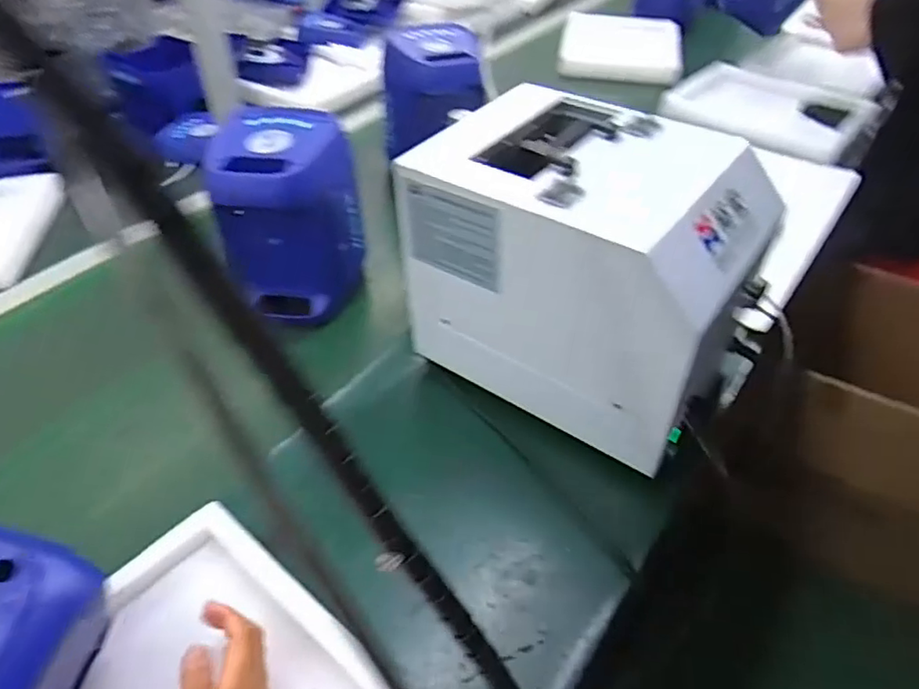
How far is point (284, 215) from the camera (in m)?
0.757
